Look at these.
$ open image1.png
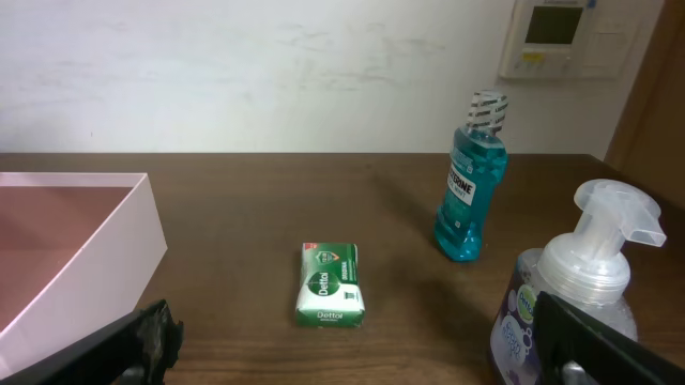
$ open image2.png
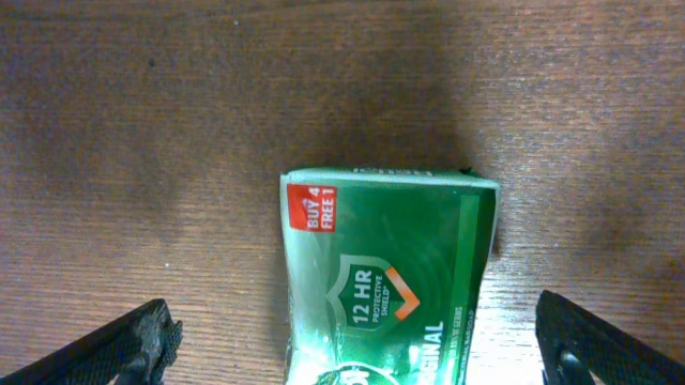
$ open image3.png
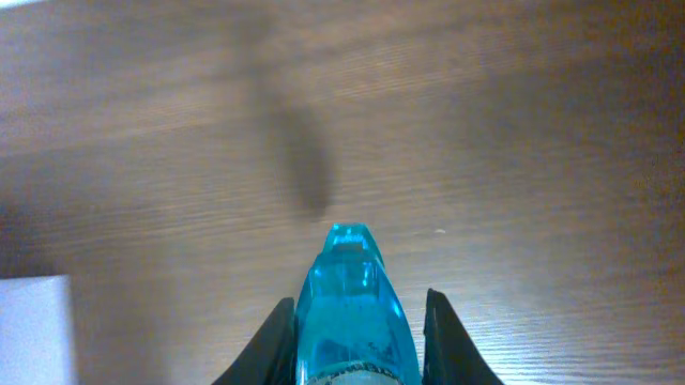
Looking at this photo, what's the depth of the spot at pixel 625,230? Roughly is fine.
29cm from the camera.
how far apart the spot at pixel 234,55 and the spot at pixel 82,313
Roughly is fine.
30cm or so.
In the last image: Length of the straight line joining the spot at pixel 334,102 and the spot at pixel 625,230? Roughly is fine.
Around 27cm.
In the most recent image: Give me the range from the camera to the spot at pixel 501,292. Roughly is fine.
Roughly 30cm.
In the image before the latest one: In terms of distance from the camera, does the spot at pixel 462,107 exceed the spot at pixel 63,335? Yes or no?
No
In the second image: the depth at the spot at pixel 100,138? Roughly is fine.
It's roughly 12cm from the lens.
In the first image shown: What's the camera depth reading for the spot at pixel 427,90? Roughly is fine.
Estimated at 59cm.
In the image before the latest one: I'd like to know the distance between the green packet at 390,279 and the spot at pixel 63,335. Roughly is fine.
approx 14cm
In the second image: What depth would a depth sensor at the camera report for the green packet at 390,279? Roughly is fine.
It's roughly 9cm from the lens.
